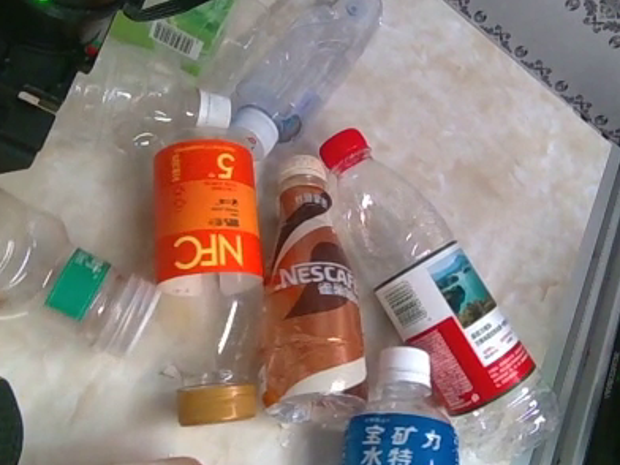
Q1. Measure the brown bottle at (313, 307) to the blue-labelled bottle at (399, 456), straight line.
A1. 8.7 centimetres or so.

Q2. Which one's further back, the blue-labelled bottle at (399, 456) or the metal rail at (601, 325)?
A2. The metal rail is farther.

Q3. What's the depth to the orange bottle at (207, 230)?
A3. I'd say 32.7 centimetres.

Q4. In this picture, how far from the camera is the red-capped bottle at (435, 307)?
A4. 38.0 centimetres, roughly.

Q5. depth of the brown bottle at (313, 307)
A5. I'd say 33.9 centimetres.

Q6. Which is nearer to us in this shot, the surface at (598, 261) or the surface at (497, 342)?
A6. That's the surface at (497, 342).

Q7. Compared to the surface at (75, 49), how much farther from the lens is the surface at (355, 117)?
A7. About 20.4 centimetres further away.

Q8. Kindly provide the distance between the orange bottle at (207, 230) and the metal rail at (601, 325).
A8. It's about 34.5 centimetres.

